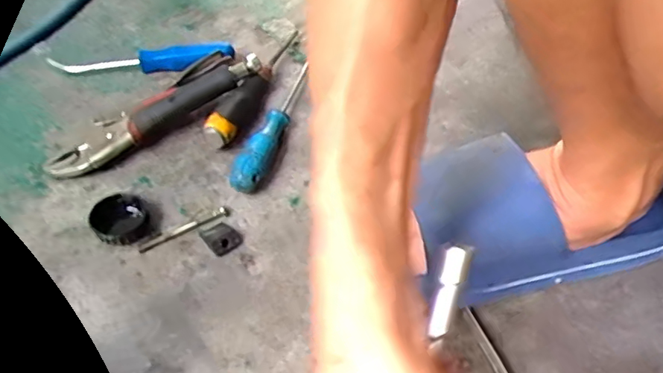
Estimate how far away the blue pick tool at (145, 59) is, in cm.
56.7
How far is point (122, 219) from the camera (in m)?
0.43
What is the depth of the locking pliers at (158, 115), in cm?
51.1
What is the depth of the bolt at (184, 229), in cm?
44.1
